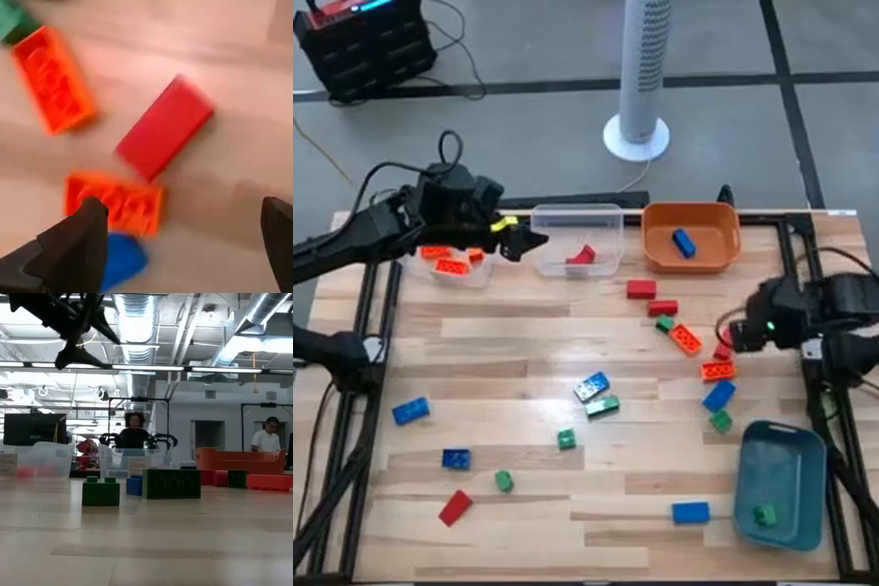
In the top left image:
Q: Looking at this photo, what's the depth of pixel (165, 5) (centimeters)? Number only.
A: 21.3
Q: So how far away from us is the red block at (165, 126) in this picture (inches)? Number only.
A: 7.5
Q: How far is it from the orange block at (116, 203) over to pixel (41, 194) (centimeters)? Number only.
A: 6.9
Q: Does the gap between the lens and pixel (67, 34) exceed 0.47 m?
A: No
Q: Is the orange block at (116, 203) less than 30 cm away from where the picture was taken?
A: Yes
